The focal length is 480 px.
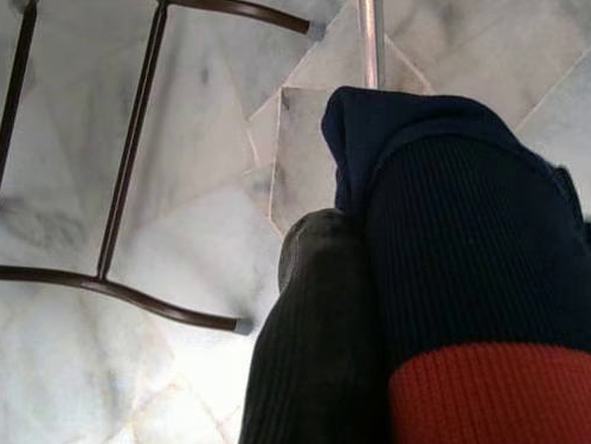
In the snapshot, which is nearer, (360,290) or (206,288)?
(360,290)

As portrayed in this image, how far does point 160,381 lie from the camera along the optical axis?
2.528 feet

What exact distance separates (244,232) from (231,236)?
2.2cm

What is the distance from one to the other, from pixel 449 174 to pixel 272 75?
64.9 centimetres

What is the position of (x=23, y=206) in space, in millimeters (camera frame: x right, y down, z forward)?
(-479, -28, 883)

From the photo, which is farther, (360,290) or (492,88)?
(492,88)

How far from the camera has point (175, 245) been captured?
2.455 ft

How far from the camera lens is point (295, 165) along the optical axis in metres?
0.672

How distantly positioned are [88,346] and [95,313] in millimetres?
57

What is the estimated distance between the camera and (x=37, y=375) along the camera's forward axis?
88.2cm

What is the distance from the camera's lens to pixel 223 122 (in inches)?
28.20

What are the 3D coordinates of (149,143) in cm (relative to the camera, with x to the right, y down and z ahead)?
(-22.7, -12.4, 77.1)

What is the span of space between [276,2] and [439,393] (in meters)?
0.713

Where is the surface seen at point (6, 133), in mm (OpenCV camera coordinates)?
(-519, -161, 898)

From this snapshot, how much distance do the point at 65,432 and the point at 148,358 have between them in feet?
0.738

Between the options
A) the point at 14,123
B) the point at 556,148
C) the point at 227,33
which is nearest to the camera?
the point at 556,148

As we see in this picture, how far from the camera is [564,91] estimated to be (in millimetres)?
545

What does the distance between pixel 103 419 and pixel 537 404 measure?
34.80 inches

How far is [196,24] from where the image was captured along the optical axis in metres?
0.741

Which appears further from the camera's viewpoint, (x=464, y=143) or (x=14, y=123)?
(x=14, y=123)

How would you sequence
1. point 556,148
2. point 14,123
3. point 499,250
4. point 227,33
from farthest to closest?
point 14,123 → point 227,33 → point 556,148 → point 499,250

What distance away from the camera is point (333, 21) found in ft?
2.137

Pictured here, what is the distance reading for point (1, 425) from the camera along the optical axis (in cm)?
91.8
